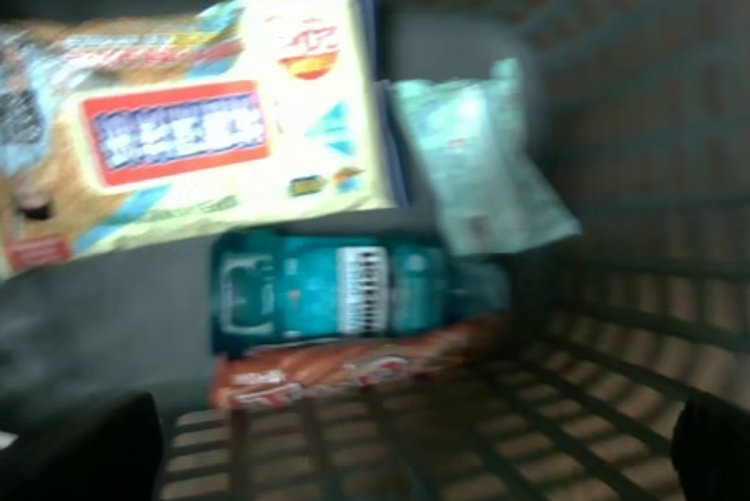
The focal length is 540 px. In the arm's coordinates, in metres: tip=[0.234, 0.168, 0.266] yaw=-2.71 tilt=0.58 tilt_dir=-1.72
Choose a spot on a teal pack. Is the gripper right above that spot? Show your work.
Teal pack: pixel (306, 290)
Going straight down, the gripper lands at: (275, 302)
Gap right in the picture ≈ 0.016 m
Gap up in the picture ≈ 0.007 m
Picture right, in the arm's axes = (cos(yaw), sin(yaw)) = (cos(-2.71), sin(-2.71)) = (-0.908, -0.418)
Picture up, in the arm's axes = (-sin(yaw), cos(yaw)) = (0.418, -0.908)
Move = gap right × picture right + gap up × picture up = 0.016 × (-0.908, -0.418) + 0.007 × (0.418, -0.908) = (-0.012, -0.013) m
Target = tip + move = (0.234, 0.168) + (-0.012, -0.013) = (0.222, 0.155) m
Length of the move = √((-0.012)² + (-0.013)²) = 0.018 m
Lined up (within 0.02 m)? 0.018 < 0.02, so yes
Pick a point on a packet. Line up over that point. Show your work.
Packet: pixel (173, 127)
Going straight down, the gripper lands at: (275, 302)
Gap right in the picture ≈ -0.053 m
Gap up in the picture ≈ 0.089 m
Picture right, in the arm's axes = (cos(yaw), sin(yaw)) = (cos(-2.71), sin(-2.71)) = (-0.908, -0.418)
Picture up, in the arm's axes = (-sin(yaw), cos(yaw)) = (0.418, -0.908)
Move = gap right × picture right + gap up × picture up = -0.053 × (-0.908, -0.418) + 0.089 × (0.418, -0.908) = (0.085, -0.059) m
Target = tip + move = (0.234, 0.168) + (0.085, -0.059) = (0.319, 0.109) m
Length of the move = √(0.085² + (-0.059)²) = 0.103 m
Already lined up (within 0.02 m)? 0.103 ≥ 0.02, so no
